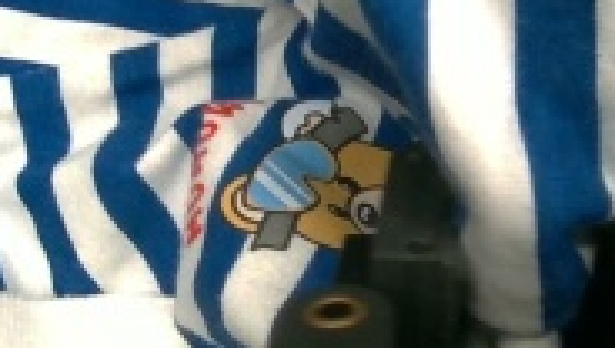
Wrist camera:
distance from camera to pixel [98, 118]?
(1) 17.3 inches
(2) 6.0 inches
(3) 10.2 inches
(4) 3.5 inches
2
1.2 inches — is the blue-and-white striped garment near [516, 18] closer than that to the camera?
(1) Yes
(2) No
2
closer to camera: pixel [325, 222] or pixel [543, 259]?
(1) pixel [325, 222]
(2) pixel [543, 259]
2
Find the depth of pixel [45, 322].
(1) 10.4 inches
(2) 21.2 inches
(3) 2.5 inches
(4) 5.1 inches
4
